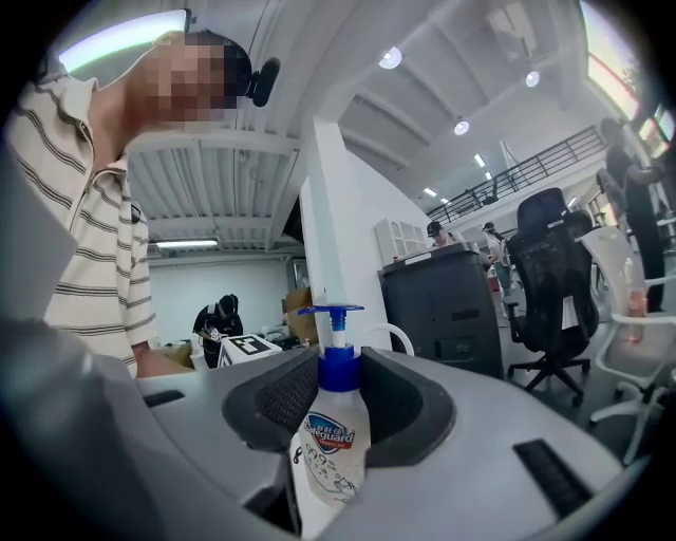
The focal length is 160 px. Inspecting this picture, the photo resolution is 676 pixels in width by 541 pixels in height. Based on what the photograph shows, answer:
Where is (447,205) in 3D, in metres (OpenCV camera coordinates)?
(3.803, -2.270, 4.794)

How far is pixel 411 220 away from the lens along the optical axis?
2.77 meters

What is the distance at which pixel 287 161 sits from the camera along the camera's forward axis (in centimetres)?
155.1

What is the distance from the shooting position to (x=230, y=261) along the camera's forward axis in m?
3.27

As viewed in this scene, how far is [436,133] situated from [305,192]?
546.7 centimetres

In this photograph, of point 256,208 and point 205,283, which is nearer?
point 256,208

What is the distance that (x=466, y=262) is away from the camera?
1.981ft

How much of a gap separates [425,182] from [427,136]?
158.5cm

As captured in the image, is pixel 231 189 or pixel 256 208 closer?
pixel 231 189

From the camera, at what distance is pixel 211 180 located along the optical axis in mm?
1540

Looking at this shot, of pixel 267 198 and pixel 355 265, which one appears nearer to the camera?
pixel 355 265

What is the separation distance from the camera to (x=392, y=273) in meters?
0.83

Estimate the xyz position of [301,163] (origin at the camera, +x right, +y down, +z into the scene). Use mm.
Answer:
(-404, -1131, 1488)

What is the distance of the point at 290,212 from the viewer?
2.45 metres

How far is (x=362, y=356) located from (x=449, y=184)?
260.01 inches

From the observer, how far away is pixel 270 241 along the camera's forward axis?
328.4 cm

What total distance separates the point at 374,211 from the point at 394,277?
5.815ft
